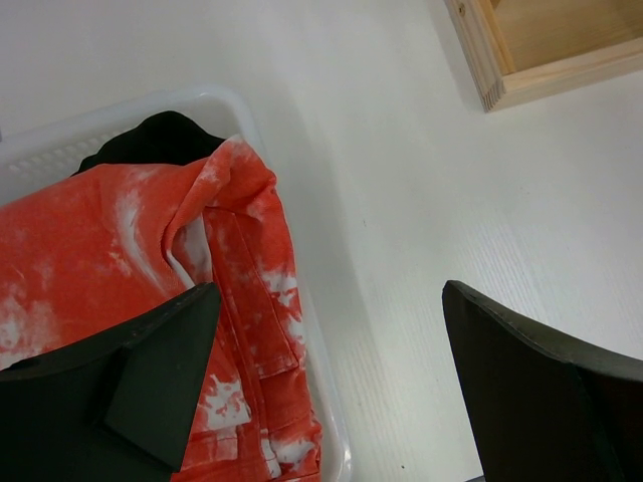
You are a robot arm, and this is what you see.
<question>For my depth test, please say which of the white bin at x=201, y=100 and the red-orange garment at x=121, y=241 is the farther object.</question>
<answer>the white bin</answer>
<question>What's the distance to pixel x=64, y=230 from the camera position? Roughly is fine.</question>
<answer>27 centimeters</answer>
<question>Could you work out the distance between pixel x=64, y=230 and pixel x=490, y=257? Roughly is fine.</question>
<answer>38 centimeters</answer>
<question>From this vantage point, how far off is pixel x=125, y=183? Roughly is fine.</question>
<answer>25 centimeters</answer>
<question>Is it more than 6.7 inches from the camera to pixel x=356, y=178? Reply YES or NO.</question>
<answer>YES</answer>
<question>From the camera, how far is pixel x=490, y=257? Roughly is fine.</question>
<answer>41 centimeters</answer>
